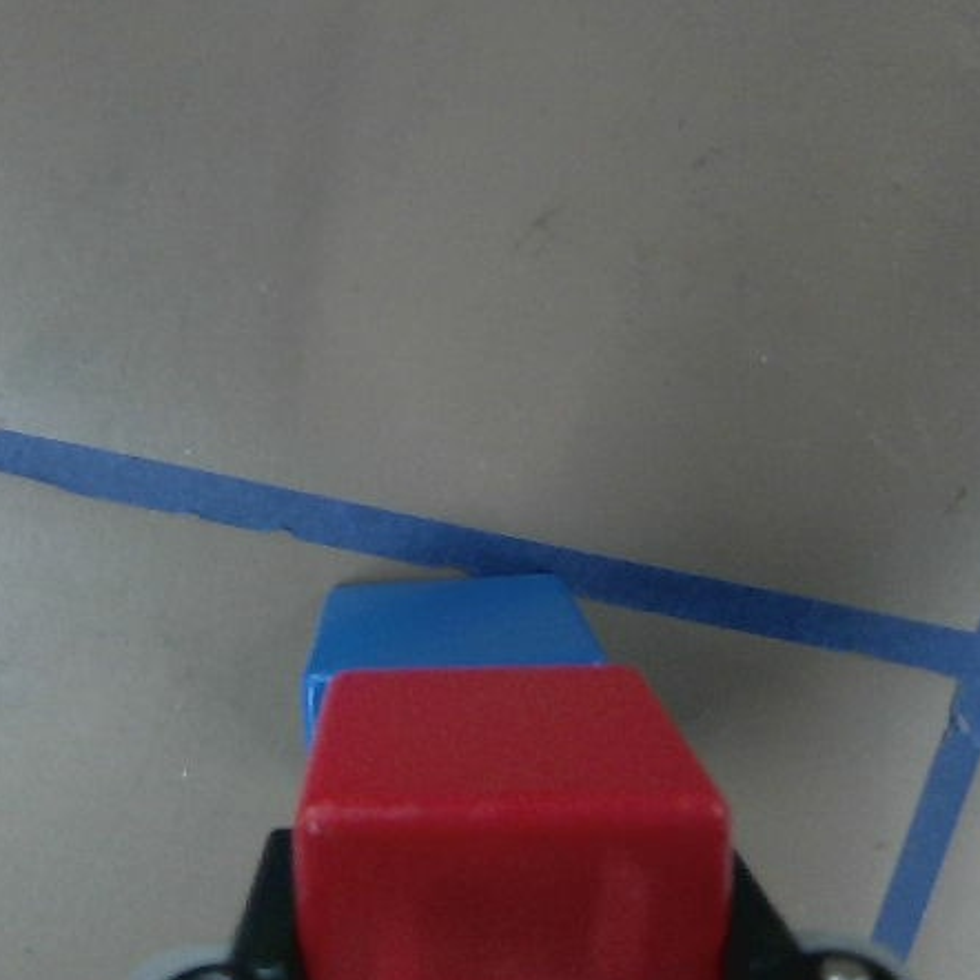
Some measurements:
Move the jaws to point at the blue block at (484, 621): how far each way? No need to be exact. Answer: 0 centimeters left, 4 centimeters up
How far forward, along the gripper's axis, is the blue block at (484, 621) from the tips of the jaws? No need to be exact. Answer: 3 centimeters
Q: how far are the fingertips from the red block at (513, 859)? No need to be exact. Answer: 5 centimeters
